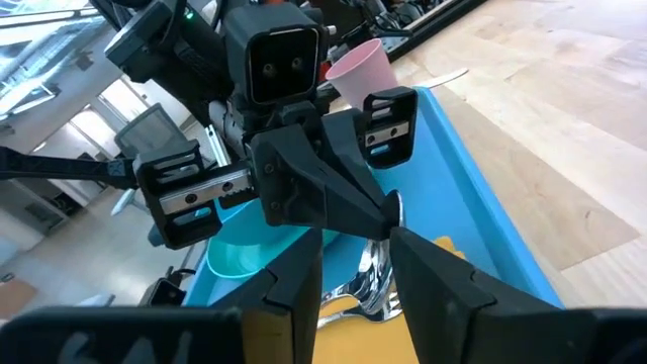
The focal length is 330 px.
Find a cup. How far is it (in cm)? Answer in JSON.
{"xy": [360, 75], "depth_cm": 39.0}
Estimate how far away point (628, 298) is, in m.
0.168
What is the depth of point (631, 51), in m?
0.298
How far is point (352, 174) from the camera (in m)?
0.170
